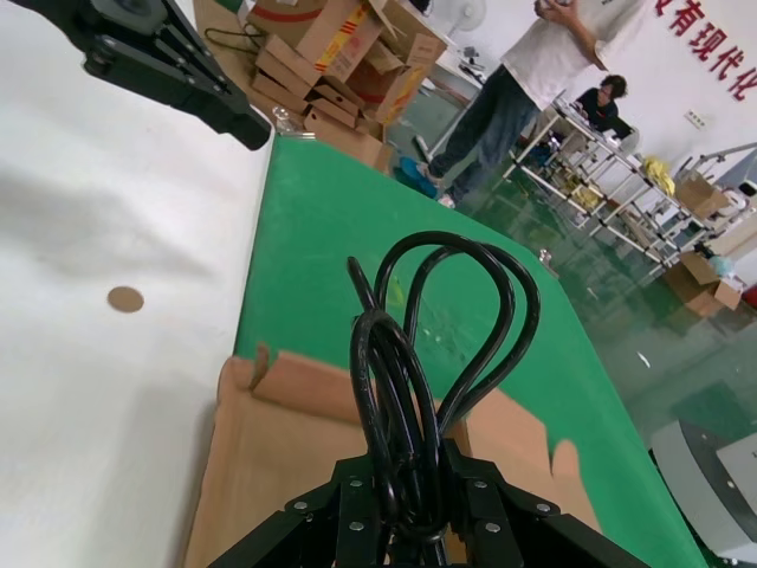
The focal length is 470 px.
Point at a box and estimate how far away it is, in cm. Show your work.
Pixel: (692, 278)
Edge pixels: (676, 264), (721, 307)
Apparent size = sqrt((721 - 676)**2 + (307 - 264)**2) = 62 px
Actual size ~ 59.9 cm
Depth = focal length * actual size / apparent size = 470 * 59.9 / 62 = 454.1 cm
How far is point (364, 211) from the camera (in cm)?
66.2
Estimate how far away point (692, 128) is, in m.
4.737
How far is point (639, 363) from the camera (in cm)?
302.5
